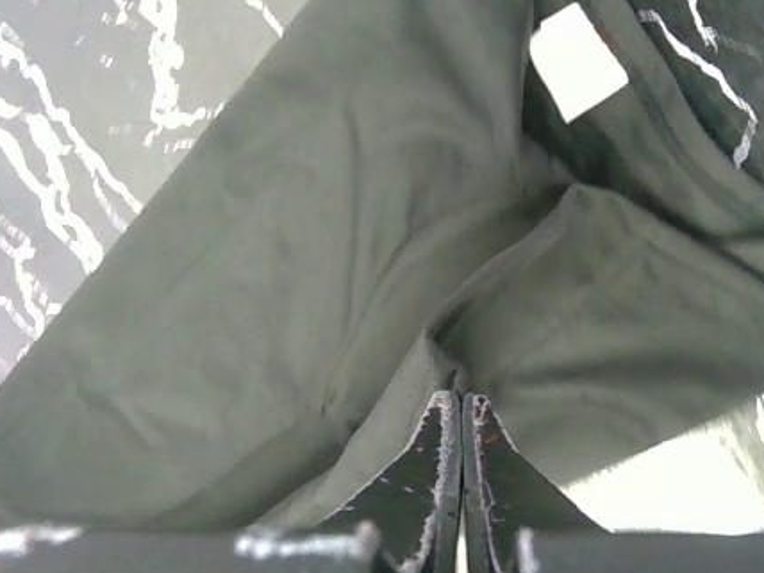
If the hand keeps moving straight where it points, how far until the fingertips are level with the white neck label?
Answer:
5.5 in
